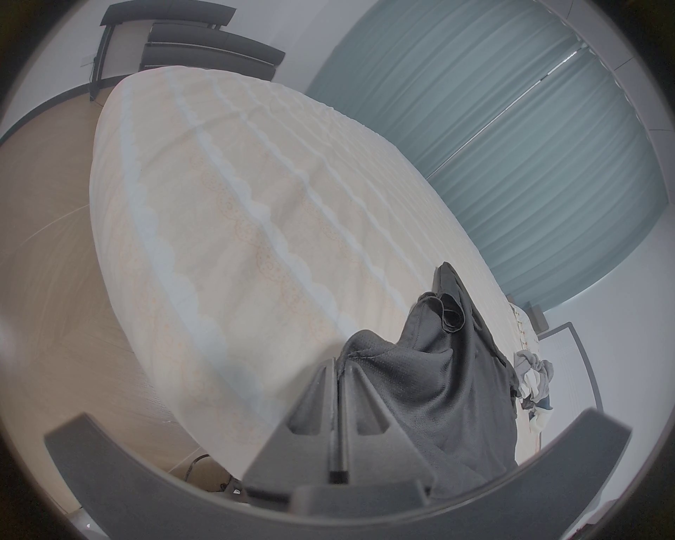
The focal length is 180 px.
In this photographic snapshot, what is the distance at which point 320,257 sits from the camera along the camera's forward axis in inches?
5.97

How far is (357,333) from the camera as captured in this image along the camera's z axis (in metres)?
0.120

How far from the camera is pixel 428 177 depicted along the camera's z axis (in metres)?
1.354

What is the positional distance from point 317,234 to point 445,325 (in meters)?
0.196

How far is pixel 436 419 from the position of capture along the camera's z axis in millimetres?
120

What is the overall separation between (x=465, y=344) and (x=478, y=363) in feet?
0.314

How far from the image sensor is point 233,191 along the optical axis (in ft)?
0.418

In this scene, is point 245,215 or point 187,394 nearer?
point 187,394

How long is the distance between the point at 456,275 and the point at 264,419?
32.5 cm

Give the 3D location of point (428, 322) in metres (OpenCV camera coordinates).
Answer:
(0.104, 0.060, 0.191)

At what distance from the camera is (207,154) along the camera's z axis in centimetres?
12.6

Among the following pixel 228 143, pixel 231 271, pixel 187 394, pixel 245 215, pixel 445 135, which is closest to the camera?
pixel 187 394

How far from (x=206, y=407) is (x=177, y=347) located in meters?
0.034

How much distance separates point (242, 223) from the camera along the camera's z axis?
120 mm

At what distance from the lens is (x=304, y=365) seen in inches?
3.99

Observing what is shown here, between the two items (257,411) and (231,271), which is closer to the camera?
(257,411)

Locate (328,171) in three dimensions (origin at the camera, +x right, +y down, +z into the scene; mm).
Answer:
(-12, -137, 235)

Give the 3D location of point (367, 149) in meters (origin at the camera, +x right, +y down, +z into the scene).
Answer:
(0.088, -0.350, 0.469)

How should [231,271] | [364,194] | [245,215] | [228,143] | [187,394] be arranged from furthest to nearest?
[364,194] > [228,143] > [245,215] > [231,271] > [187,394]

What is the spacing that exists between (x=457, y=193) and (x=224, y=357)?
68.34 inches

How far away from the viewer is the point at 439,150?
120.8cm

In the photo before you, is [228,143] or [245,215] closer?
[245,215]

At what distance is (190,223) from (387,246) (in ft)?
0.683
